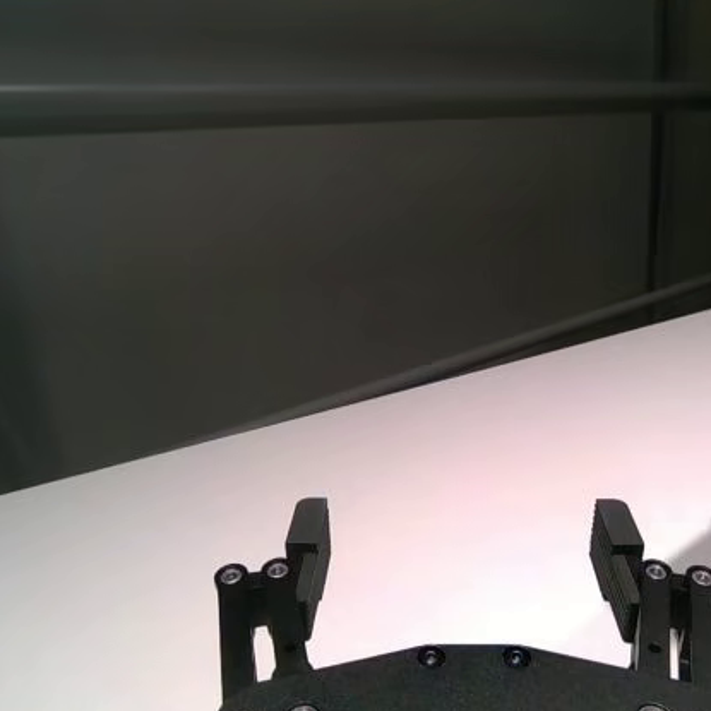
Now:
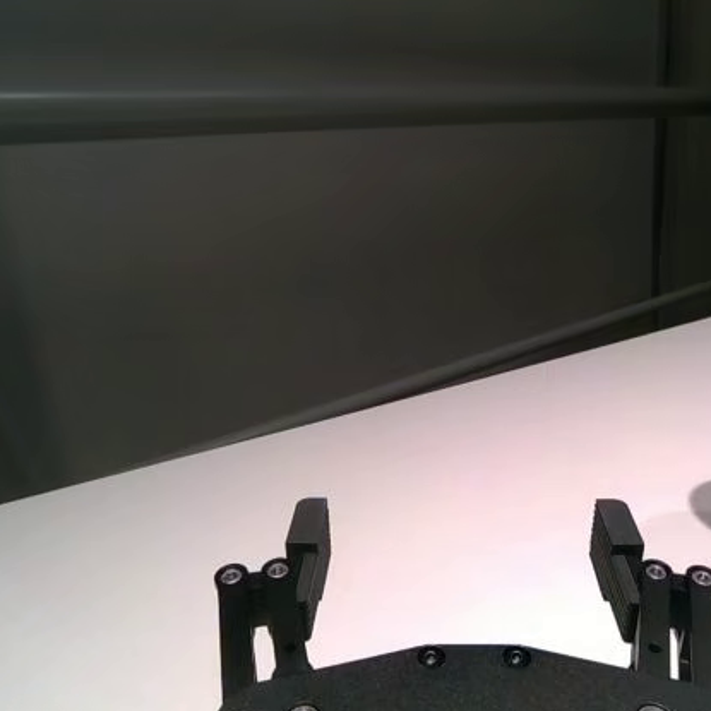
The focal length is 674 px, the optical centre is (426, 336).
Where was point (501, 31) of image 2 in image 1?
[498, 25]
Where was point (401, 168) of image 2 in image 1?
[398, 162]
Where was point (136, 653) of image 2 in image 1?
[133, 645]
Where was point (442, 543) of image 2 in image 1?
[439, 536]
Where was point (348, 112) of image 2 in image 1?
[345, 105]
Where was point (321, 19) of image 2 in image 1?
[317, 12]
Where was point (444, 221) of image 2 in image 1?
[441, 216]
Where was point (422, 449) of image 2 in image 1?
[419, 442]
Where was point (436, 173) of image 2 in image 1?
[432, 168]
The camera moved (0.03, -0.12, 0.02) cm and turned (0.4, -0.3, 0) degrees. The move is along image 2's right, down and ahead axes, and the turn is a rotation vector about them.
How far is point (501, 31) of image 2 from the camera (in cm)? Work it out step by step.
Match in image 1: (498, 25)
Lens distortion: small
With the camera's turn undone = (498, 25) rotated by (-0.4, 0.3, 0) degrees = (501, 31)
Parallax in x = 501 - 501 = 0 px, too small to triangulate
Depth ~ 111.4 cm
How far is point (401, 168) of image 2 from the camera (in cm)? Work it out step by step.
Match in image 1: (398, 162)
Lens distortion: small
With the camera's turn undone = (398, 162) rotated by (-0.4, 0.3, 0) degrees = (402, 167)
Parallax in x = 402 - 401 = 1 px, too small to triangulate
Depth ~ 102.9 cm
